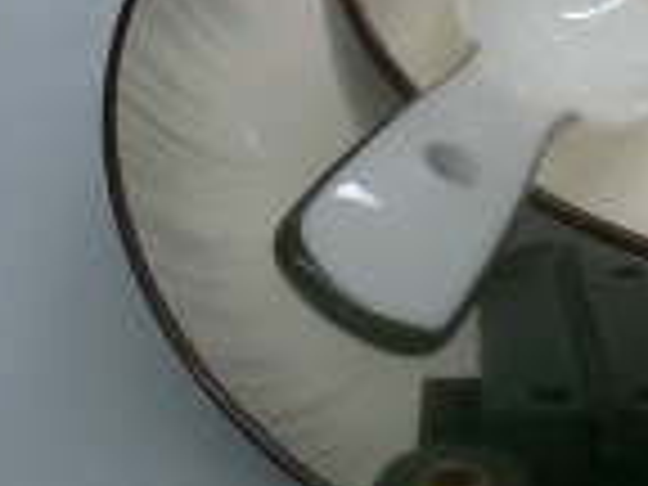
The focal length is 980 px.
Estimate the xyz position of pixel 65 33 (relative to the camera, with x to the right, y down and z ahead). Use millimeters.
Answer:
(-54, -45, 221)

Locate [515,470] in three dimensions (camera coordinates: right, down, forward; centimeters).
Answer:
(1.4, 1.7, 7.2)

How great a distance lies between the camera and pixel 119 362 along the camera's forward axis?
0.597ft

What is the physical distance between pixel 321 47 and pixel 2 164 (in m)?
0.07

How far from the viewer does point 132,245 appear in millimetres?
152

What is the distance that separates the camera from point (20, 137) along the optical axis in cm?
20.7

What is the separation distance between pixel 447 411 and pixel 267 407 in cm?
6.4

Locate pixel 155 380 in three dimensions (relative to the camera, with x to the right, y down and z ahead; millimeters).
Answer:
(-29, 25, 180)

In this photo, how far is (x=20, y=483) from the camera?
17.1 cm

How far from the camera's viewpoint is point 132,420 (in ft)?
0.58

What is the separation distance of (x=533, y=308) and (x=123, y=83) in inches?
3.82

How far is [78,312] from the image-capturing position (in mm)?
187

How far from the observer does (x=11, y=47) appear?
0.22m

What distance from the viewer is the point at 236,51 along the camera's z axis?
194mm

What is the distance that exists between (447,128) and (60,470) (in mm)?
106

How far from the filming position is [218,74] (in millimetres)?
189
